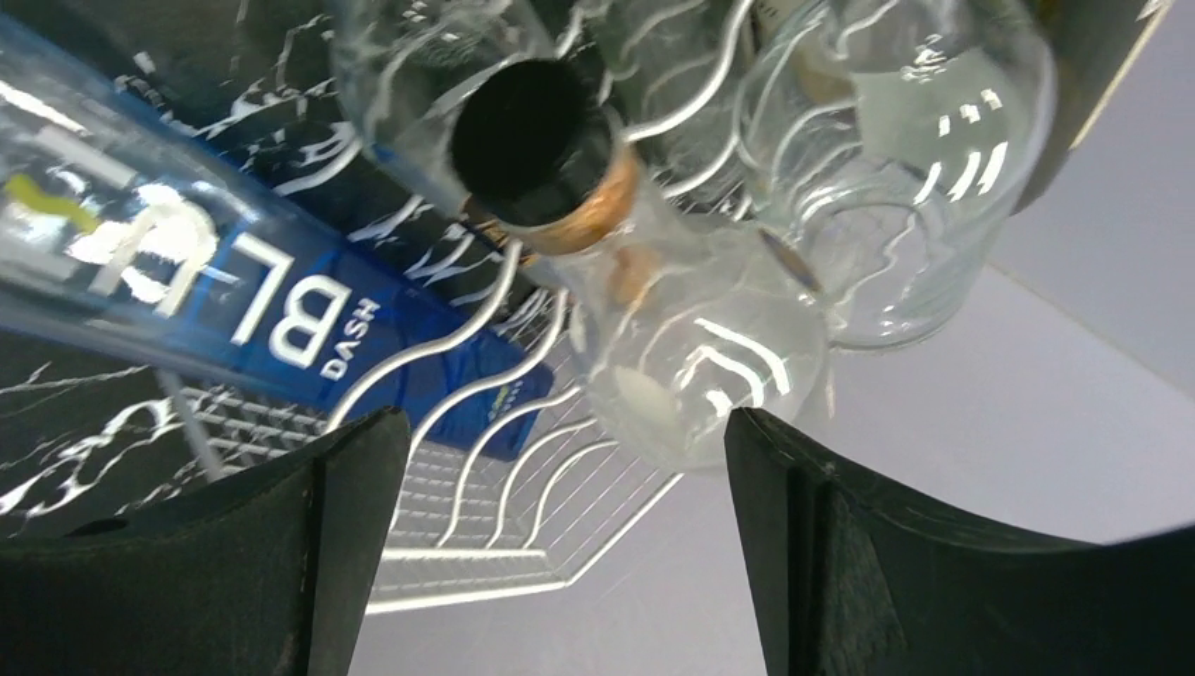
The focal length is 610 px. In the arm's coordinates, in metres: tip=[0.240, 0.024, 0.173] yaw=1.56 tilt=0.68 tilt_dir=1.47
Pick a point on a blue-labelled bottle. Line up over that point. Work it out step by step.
Blue-labelled bottle: at (172, 271)
Going straight down, the gripper lands at: (296, 117)
Error right in the image: about -0.057 m
Error up in the image: about 0.015 m (measured in the arm's xy plane; from this camera angle, the point appears below the landing spot)
Image right, in the arm's axes = (cos(yaw), sin(yaw)) = (cos(1.56), sin(1.56)) = (0.011, 1.000)
Image up, in the arm's axes = (-sin(yaw), cos(yaw)) = (-1.000, 0.011)
Move = error right * image right + error up * image up = -0.057 * (0.011, 1.000) + 0.015 * (-1.000, 0.011) = (-0.016, -0.057) m
Target = tip + move = (0.240, 0.024) + (-0.016, -0.057) = (0.224, -0.033) m
Length of the move = sqrt((-0.016)^2 + (-0.057)^2) = 0.059 m
Lined up already (within 0.02 m)? 0.059 >= 0.02, so no
